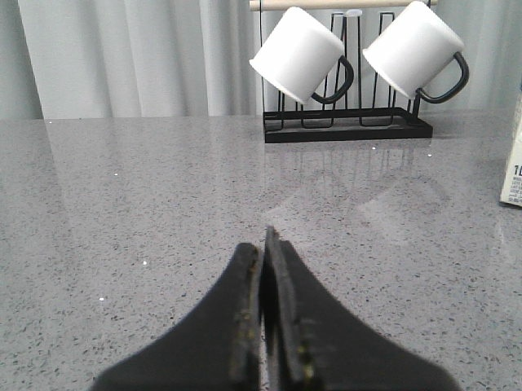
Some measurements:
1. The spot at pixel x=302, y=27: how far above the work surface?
147 mm
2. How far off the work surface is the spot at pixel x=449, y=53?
112 mm
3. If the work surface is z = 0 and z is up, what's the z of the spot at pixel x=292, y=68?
102 mm
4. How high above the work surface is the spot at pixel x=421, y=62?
104 mm
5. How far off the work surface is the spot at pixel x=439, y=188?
0 mm
